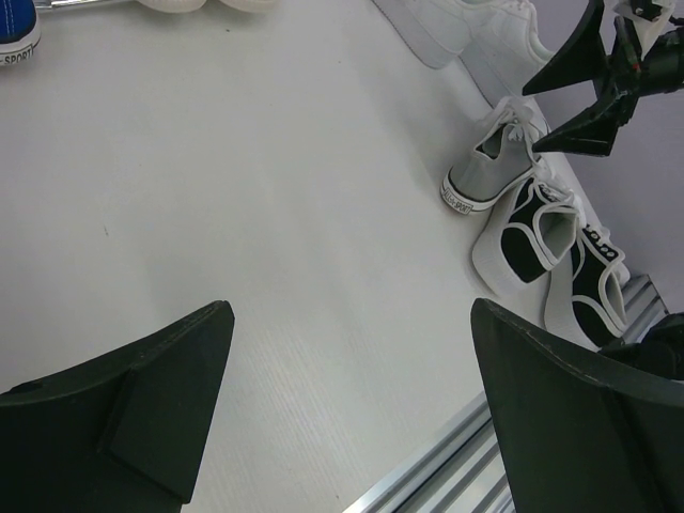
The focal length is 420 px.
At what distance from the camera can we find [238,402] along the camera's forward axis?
317 mm

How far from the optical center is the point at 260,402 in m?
0.326

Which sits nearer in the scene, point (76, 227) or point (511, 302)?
point (76, 227)

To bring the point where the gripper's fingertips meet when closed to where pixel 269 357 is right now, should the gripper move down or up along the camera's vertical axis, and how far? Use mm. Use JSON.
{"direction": "down", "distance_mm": 63}

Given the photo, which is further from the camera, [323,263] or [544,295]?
[544,295]

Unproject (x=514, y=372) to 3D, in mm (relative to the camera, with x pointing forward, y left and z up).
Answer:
(110, -44, -30)

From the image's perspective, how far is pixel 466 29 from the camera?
55.8 centimetres

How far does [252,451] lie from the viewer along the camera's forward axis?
1.021 feet

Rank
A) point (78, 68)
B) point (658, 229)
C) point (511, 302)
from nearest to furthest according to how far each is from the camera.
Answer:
point (78, 68) → point (511, 302) → point (658, 229)

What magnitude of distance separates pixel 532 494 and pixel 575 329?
0.477m

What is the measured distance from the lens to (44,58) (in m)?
0.323

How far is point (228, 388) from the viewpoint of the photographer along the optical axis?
317mm

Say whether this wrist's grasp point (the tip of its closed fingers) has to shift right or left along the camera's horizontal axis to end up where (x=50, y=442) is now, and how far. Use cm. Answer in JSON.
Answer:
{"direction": "left", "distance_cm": 4.5}

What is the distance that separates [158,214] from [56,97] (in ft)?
0.381

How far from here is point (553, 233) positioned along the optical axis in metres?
0.507

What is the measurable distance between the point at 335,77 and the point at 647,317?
0.662 metres

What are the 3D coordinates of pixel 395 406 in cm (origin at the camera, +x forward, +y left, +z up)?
(39.0, -4.5, -14.0)

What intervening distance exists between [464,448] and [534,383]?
36.7 cm

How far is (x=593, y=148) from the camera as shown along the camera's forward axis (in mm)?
464

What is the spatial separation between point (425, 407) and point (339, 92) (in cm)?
36.1

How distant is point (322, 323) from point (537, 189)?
0.360 meters

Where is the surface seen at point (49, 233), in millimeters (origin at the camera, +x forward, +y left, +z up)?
(287, 207, 16)

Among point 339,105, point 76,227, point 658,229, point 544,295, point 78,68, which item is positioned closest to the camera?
point 76,227

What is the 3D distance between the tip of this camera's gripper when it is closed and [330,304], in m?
0.241

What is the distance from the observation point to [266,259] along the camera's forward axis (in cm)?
36.9

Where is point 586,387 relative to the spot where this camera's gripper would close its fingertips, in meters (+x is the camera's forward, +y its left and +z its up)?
(-0.073, -0.043, -0.005)
